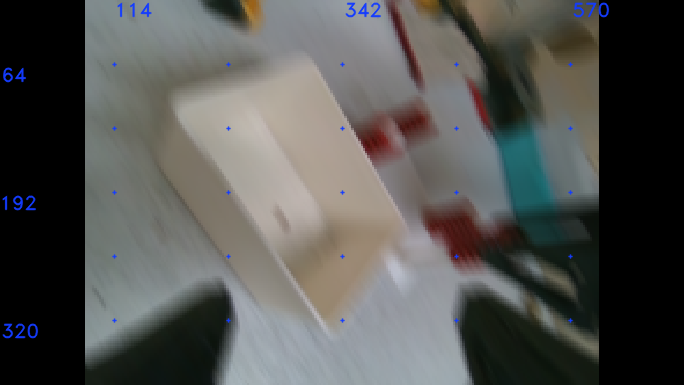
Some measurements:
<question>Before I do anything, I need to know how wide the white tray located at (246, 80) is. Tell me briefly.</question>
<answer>Somewhere near 12.1 cm.</answer>
